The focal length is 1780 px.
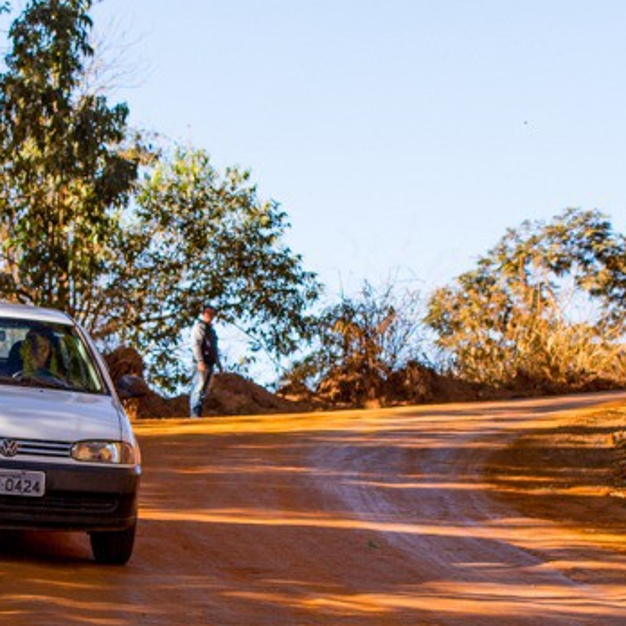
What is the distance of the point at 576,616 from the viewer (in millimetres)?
10440

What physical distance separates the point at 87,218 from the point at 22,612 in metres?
25.3

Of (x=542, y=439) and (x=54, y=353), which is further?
(x=542, y=439)

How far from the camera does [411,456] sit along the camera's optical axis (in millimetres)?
20990

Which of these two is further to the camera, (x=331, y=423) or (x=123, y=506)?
(x=331, y=423)

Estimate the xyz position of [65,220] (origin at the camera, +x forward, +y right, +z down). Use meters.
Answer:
(34.54, -4.80, -1.80)

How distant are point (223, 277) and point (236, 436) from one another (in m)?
19.8

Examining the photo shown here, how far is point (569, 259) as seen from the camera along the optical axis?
5848 centimetres

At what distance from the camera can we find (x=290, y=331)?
42.9 metres

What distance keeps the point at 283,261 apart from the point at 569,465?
23.0 m

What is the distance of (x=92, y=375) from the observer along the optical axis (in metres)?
12.6

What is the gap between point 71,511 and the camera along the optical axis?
36.5 ft

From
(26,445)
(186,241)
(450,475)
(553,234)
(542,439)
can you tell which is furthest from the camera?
(553,234)

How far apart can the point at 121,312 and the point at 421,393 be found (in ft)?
30.7

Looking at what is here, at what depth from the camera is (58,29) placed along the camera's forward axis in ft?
103

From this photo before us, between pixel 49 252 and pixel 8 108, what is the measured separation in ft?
11.6

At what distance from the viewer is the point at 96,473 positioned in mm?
11198

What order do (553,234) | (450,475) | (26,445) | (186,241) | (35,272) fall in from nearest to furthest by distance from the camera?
(26,445)
(450,475)
(35,272)
(186,241)
(553,234)

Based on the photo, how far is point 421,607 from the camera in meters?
10.5

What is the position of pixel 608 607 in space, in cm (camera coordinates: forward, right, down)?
(1083, 180, 179)

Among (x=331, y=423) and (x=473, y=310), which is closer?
(x=331, y=423)

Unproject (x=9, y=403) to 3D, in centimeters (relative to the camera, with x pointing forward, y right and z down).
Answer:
(1147, -197, 59)

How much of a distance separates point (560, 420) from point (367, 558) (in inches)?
570
